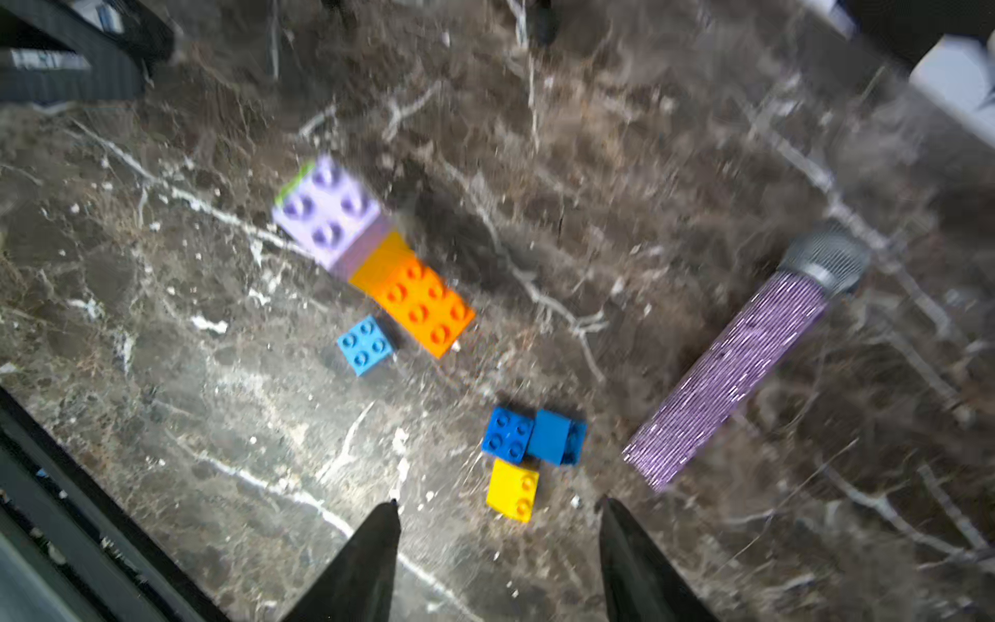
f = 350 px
1. How far off is the glittery pink microphone near 737,366 from whoever took this picture? Use mm.
253
2. Compute the real length of the glittery pink microphone near 737,366. Use mm.
228
